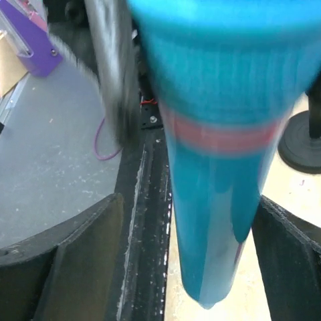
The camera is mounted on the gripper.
[INFO] L/R of the blue handle at (212, 221) w.r.t. gripper: Right.
